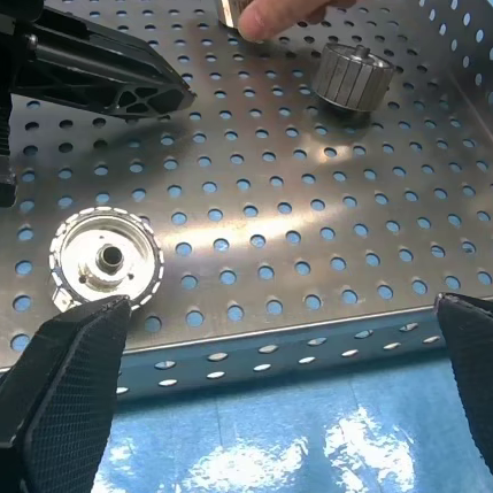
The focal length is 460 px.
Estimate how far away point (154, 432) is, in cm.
15.7
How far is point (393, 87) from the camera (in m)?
0.253
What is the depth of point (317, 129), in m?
0.230
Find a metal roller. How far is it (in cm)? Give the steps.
Position in the image: (353, 78)
Edges: (320, 66), (386, 88)
Size in the image = √((386 − 320)² + (88 − 66)²) = 70 px
True size ≈ 3.3 cm
Distance = focal length × true size / size in the image = 460 × 3.3 / 70 = 21.7 cm
